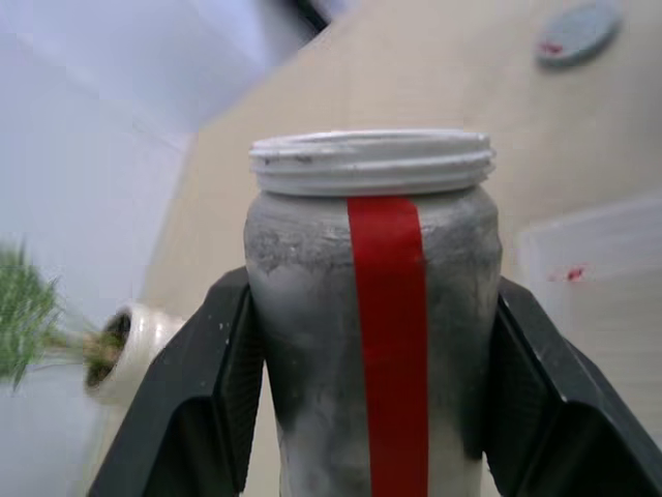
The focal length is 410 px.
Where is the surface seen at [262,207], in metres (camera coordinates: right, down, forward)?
(-0.012, -0.007, 0.071)

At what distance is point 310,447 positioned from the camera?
74 mm

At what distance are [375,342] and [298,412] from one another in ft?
0.074

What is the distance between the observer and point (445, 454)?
0.071m

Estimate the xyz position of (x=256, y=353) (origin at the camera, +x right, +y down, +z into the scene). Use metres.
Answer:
(-0.014, 0.020, 0.079)

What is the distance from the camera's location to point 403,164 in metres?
0.061

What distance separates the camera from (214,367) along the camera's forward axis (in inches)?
2.43

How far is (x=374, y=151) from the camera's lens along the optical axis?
0.060 m

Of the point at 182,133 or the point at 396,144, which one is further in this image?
the point at 182,133

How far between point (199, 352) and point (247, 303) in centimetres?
1.4

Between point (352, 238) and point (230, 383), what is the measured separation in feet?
0.096

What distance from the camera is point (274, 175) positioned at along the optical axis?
0.067 m

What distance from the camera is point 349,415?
0.221 feet

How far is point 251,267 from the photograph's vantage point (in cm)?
7.3

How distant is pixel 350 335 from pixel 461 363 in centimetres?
2.0

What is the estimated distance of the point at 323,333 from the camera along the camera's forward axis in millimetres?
65

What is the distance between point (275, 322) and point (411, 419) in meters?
0.028

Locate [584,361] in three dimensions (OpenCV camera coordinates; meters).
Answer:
(0.040, 0.018, 0.063)
